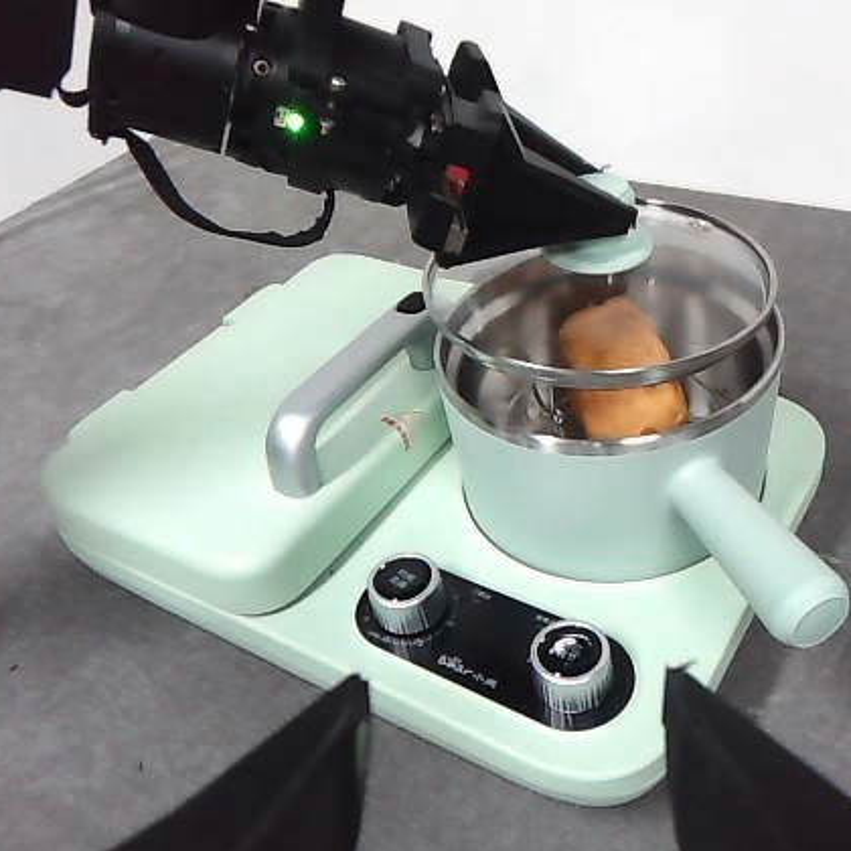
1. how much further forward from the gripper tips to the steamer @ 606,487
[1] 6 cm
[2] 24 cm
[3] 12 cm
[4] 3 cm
[2] 24 cm
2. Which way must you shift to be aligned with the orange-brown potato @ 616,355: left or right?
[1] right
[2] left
[1] right
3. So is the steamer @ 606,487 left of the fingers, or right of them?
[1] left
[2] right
[2] right
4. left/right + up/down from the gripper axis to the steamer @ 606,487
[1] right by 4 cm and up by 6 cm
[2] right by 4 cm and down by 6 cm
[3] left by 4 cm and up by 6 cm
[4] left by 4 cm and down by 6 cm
[2] right by 4 cm and down by 6 cm
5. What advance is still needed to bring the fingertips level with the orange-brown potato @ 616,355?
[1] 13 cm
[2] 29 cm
[2] 29 cm
